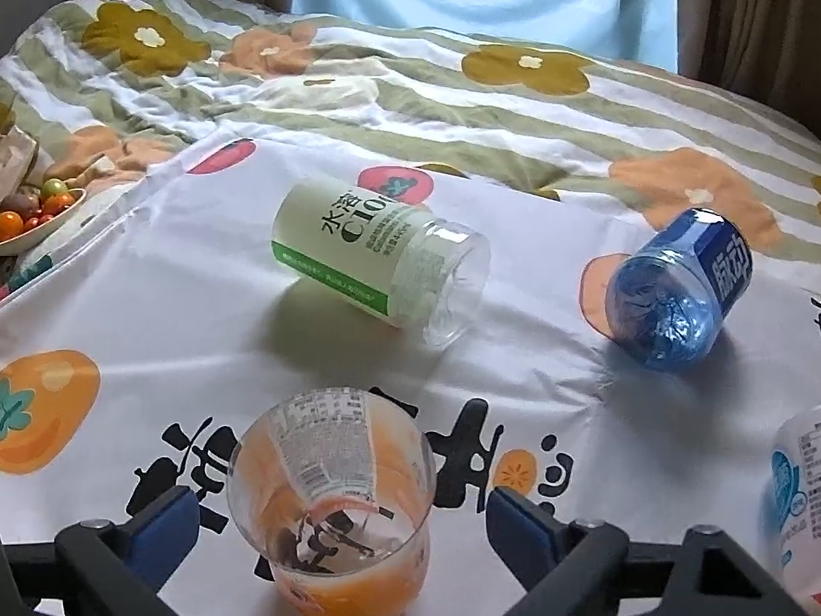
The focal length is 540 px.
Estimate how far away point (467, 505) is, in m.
0.23
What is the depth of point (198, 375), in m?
0.29
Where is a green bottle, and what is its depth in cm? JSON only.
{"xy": [374, 261], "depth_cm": 25.7}
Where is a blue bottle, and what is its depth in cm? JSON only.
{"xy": [675, 287], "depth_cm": 22.6}
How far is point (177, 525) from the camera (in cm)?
12.2
